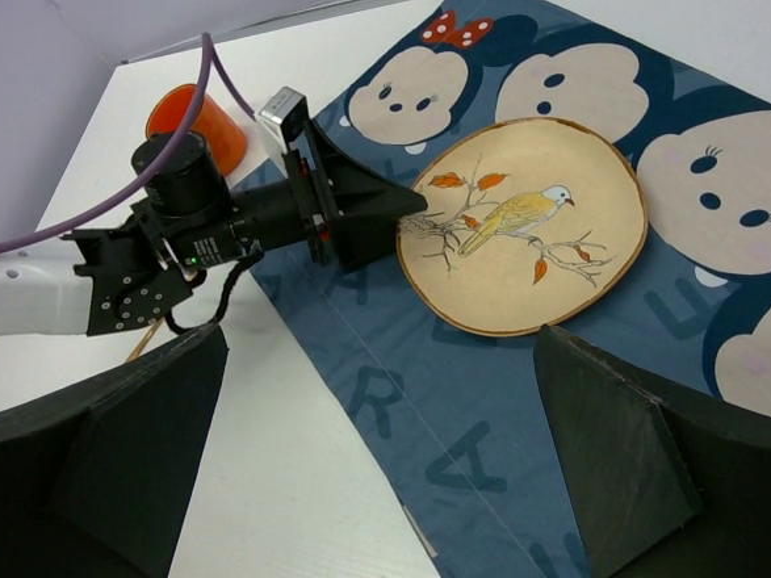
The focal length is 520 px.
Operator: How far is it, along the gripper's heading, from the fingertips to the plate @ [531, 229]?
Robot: ~21.9 centimetres
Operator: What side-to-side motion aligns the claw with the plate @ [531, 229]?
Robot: 12.6 centimetres to the right
